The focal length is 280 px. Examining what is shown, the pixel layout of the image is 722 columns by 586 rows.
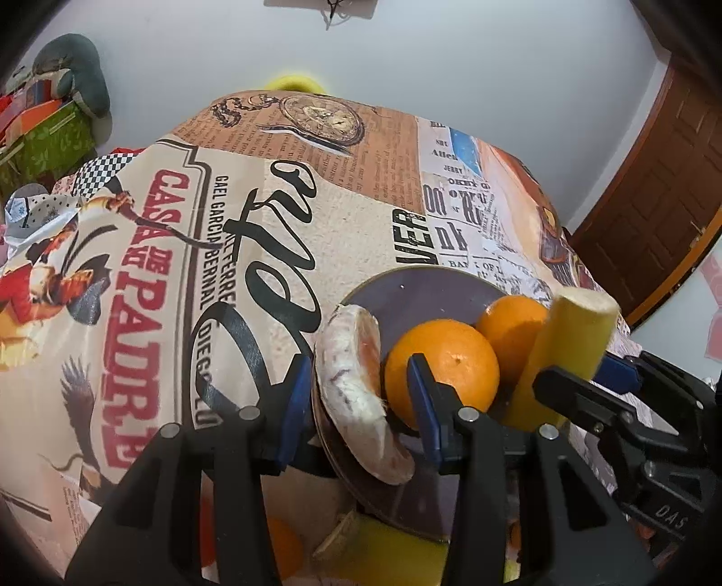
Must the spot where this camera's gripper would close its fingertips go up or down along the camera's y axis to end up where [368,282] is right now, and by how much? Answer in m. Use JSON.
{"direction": "up", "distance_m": 0.040}

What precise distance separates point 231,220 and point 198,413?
152 mm

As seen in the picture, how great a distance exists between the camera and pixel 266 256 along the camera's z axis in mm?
186

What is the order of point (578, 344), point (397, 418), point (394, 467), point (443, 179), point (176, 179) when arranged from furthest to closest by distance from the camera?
point (443, 179) > point (176, 179) > point (397, 418) > point (394, 467) > point (578, 344)

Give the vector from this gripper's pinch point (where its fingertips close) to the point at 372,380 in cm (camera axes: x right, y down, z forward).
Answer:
(0.6, 1.0, 0.3)

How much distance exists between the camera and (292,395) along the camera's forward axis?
89mm

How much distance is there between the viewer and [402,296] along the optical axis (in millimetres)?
195

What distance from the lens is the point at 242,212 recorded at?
20.8 centimetres

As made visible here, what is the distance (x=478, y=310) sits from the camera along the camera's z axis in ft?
0.677

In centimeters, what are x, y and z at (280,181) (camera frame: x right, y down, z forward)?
(-7.4, -10.0, 23.3)

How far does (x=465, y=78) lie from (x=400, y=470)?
1363 millimetres

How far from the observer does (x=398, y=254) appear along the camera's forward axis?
0.820 feet

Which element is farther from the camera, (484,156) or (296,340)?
(484,156)

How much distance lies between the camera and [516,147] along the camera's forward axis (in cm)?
120.3

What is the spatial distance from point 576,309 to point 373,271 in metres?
0.163

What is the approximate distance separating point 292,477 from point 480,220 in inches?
13.92

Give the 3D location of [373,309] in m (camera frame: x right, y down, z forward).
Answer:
(0.008, 0.012, 0.179)

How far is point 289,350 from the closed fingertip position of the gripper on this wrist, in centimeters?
4.8

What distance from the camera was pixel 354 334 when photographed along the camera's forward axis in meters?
0.142

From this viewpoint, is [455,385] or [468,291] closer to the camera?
[455,385]

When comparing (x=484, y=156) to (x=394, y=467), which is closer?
(x=394, y=467)

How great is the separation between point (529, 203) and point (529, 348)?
328mm

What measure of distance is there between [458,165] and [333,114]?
21.0 cm

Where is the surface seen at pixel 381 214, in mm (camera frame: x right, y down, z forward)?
(22, -80, 284)

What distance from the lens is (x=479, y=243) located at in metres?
0.287

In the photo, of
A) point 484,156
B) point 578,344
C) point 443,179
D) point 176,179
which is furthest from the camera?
point 484,156

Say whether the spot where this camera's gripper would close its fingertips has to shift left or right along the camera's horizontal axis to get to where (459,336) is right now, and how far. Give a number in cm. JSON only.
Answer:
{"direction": "right", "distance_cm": 5.1}
